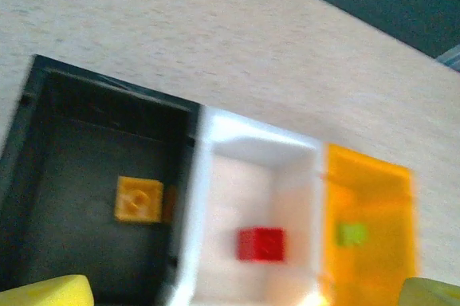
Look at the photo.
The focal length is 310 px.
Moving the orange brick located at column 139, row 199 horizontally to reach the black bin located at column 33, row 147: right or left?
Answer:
Left.
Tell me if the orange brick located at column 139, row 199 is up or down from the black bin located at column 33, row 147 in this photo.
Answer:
Down.
